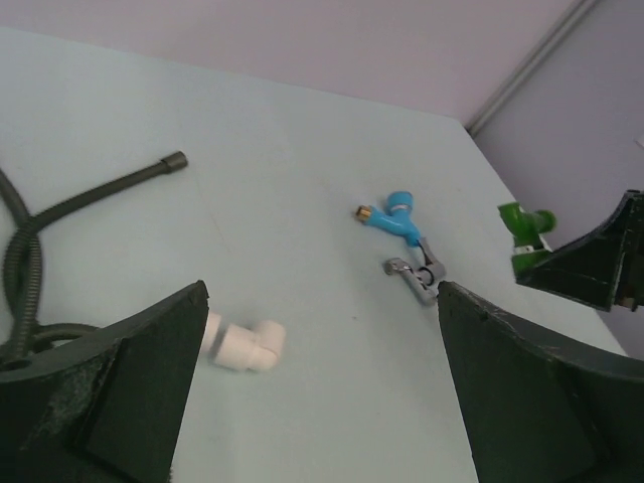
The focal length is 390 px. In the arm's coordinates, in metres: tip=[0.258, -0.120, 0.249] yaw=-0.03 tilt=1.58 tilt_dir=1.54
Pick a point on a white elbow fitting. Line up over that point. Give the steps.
White elbow fitting: at (254, 349)
Going straight down, the gripper lands at: (198, 441)
Gap right in the picture ≈ 0.029 m
Gap up in the picture ≈ 0.072 m
Picture right, in the arm's axes = (cos(yaw), sin(yaw)) = (cos(-0.03), sin(-0.03)) = (1.000, -0.030)
Picture up, in the arm's axes = (-sin(yaw), cos(yaw)) = (0.030, 1.000)
Move = gap right × picture right + gap up × picture up = 0.029 × (1.000, -0.030) + 0.072 × (0.030, 1.000) = (0.031, 0.071) m
New position = tip + move = (0.258, -0.120) + (0.031, 0.071) = (0.289, -0.049) m
Length of the move = √(0.031² + 0.071²) = 0.077 m
Lined up before moving (within 0.02 m)? 0.077 ≥ 0.02, so no
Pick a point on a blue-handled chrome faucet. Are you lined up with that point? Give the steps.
Blue-handled chrome faucet: at (396, 221)
Going straight down, the gripper lands at: (198, 441)
Gap right in the picture ≈ 0.219 m
Gap up in the picture ≈ 0.309 m
Picture right, in the arm's axes = (cos(yaw), sin(yaw)) = (cos(-0.03), sin(-0.03)) = (1.000, -0.030)
Picture up, in the arm's axes = (-sin(yaw), cos(yaw)) = (0.030, 1.000)
Move = gap right × picture right + gap up × picture up = 0.219 × (1.000, -0.030) + 0.309 × (0.030, 1.000) = (0.228, 0.302) m
New position = tip + move = (0.258, -0.120) + (0.228, 0.302) = (0.486, 0.182) m
Length of the move = √(0.228² + 0.302²) = 0.378 m
Lined up (within 0.02 m)? 0.378 ≥ 0.02, so no
